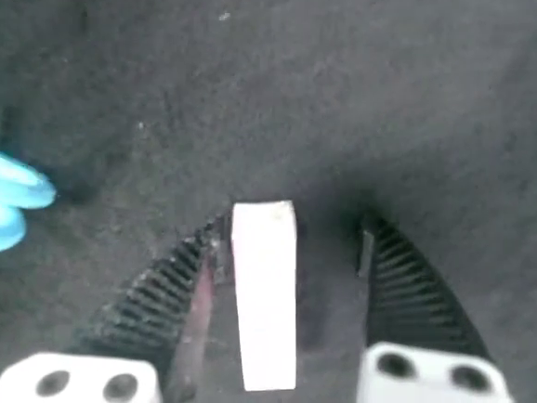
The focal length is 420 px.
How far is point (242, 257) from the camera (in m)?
0.120
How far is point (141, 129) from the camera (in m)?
0.115
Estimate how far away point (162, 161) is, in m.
0.119
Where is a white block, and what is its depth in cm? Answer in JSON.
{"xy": [264, 227], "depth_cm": 11.8}
